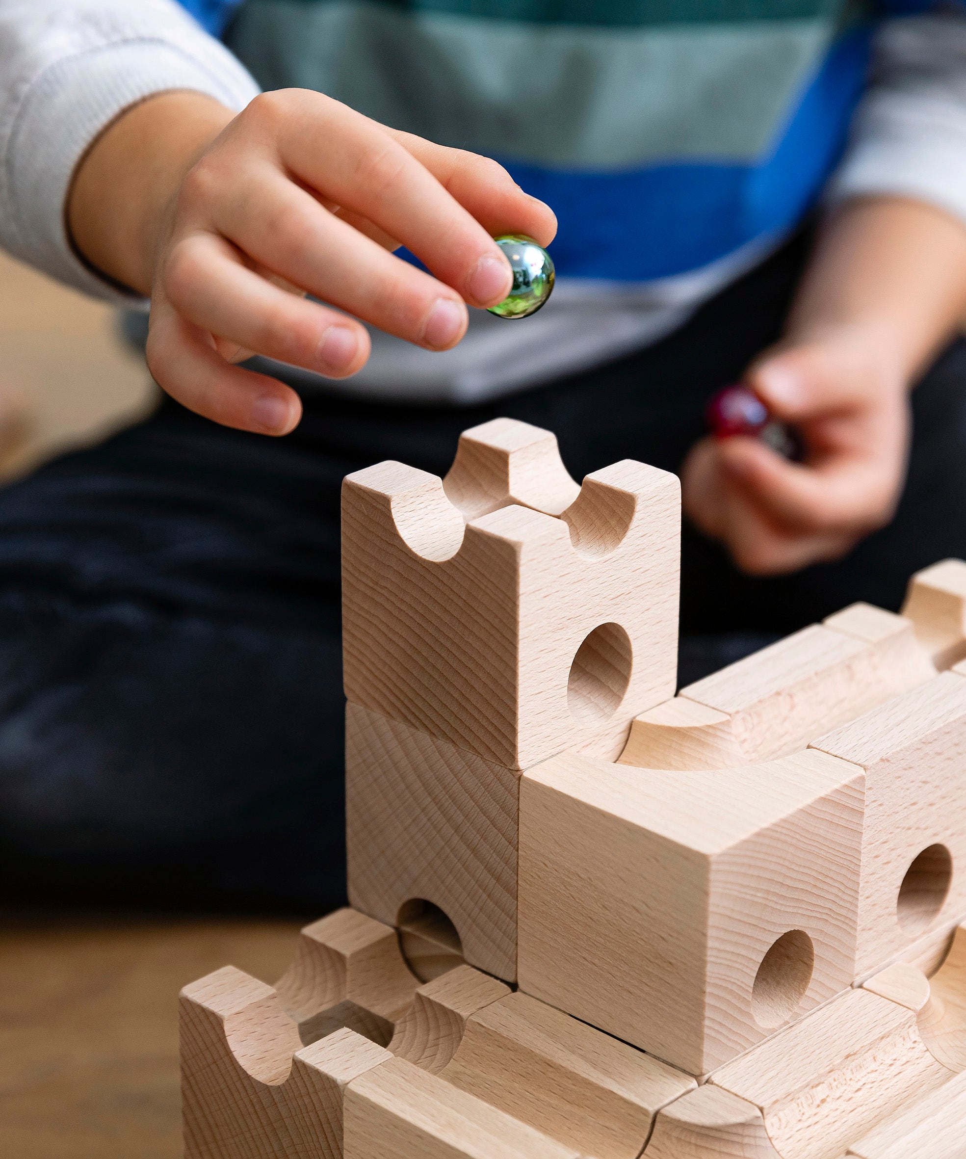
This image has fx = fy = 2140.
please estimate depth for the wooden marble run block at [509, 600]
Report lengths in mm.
It's 421mm away.
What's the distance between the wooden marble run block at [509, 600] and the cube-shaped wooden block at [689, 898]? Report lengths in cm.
approx 6.7cm
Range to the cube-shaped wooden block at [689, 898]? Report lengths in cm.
The depth is 41.2cm.
